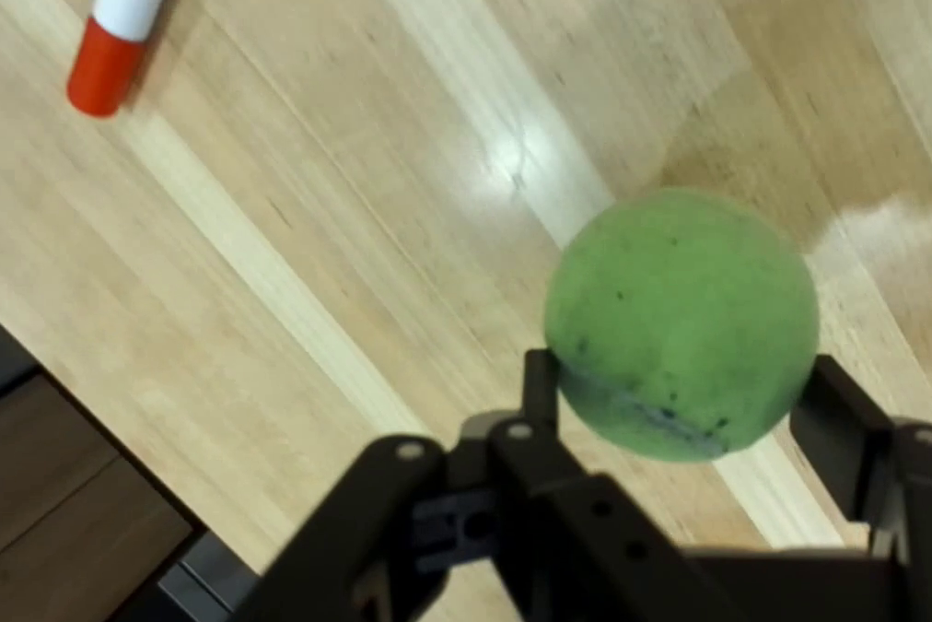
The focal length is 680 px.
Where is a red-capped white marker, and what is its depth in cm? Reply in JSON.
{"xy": [120, 24], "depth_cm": 20.9}
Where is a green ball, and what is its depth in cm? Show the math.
Position in the image: (681, 317)
Edge pixels: (552, 277), (808, 375)
Span in the image = sqrt((808 - 552)**2 + (375 - 277)**2) = 274 px
Real span ~ 6.1 cm
Distance = focal length * real span / span in the image = 680 * 6.1 / 274 = 15.1 cm
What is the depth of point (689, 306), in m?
0.138
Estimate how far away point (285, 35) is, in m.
0.207
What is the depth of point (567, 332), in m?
0.151
